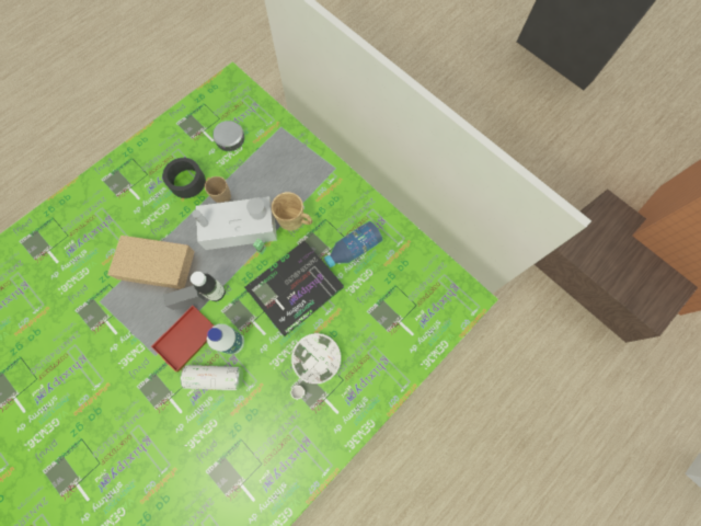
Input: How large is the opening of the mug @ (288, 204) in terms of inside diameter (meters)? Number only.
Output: 0.074
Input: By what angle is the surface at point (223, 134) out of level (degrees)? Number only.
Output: 0
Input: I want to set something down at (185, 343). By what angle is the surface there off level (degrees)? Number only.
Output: 0
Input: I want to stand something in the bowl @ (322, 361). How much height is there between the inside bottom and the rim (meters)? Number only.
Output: 0.031
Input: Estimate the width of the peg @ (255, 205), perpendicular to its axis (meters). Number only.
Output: 0.044
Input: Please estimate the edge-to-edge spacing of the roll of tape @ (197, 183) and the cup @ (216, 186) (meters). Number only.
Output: 0.033
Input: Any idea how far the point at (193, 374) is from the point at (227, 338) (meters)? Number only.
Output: 0.134
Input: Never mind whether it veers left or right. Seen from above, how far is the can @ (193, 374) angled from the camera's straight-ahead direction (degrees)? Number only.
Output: 89
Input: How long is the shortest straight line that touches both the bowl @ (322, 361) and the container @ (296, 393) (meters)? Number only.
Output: 0.021
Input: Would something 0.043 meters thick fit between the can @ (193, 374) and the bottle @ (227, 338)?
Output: no
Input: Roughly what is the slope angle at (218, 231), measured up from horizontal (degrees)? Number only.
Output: 1
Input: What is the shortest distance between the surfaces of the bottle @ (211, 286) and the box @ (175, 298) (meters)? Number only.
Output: 0.010
